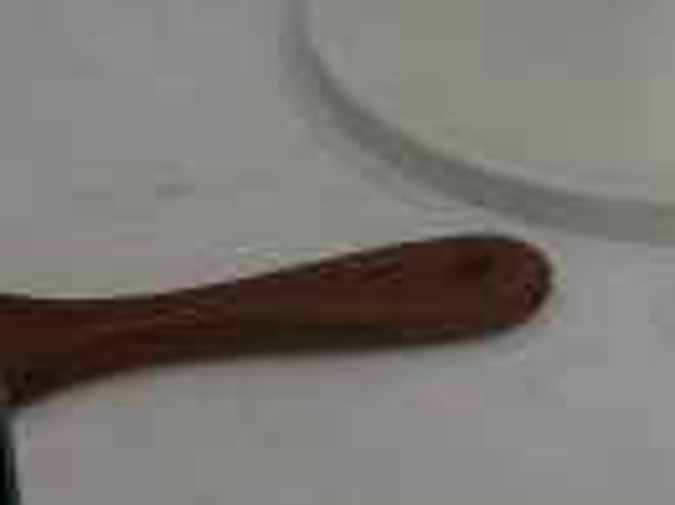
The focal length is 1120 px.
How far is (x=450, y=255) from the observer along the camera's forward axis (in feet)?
0.784

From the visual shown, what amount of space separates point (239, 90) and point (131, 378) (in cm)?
10.8

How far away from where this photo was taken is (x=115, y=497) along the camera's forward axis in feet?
0.705

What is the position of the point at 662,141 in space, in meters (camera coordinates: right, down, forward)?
(0.076, -0.026, 0.260)

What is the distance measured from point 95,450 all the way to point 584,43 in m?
0.163

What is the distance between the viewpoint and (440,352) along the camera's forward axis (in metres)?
0.233

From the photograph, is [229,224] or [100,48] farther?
[100,48]

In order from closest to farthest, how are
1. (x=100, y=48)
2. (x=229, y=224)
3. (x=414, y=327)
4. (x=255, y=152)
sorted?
1. (x=414, y=327)
2. (x=229, y=224)
3. (x=255, y=152)
4. (x=100, y=48)

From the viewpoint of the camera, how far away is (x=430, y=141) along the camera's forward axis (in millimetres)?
273

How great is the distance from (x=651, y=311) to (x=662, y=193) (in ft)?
0.095

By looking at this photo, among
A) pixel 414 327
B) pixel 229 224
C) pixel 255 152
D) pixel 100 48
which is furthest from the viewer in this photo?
pixel 100 48

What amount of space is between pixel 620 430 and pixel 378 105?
4.42 inches

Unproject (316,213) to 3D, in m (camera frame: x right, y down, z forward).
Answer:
(-0.004, -0.009, 0.273)

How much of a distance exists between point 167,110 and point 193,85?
1.4 centimetres

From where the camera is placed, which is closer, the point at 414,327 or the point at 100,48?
the point at 414,327

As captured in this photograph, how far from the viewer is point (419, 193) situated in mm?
275

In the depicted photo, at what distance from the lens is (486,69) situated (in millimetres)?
292

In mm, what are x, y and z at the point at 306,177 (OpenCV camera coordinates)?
(-7, -18, 284)

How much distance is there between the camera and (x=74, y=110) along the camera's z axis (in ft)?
1.046

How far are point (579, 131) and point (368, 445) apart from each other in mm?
98

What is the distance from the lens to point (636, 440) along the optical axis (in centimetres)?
20.9

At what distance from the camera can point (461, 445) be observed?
21.4 centimetres
